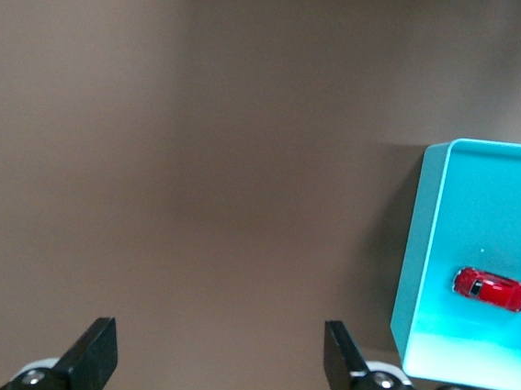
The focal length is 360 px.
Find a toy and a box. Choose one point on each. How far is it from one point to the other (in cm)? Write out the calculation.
Toy: pixel (492, 289), depth ≈ 49.8 cm
Box: pixel (417, 262), depth ≈ 47.2 cm
Offset in the image plane ≈ 12.7 cm
Depth offset = 49.8 - 47.2 = 2.6 cm
Straight-line distance = √(offset in the image plane² + depth offset²) = √(12.7² + 2.6²) = 13.0 cm
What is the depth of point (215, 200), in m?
0.562
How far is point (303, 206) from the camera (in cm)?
54.7
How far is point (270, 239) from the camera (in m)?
0.562
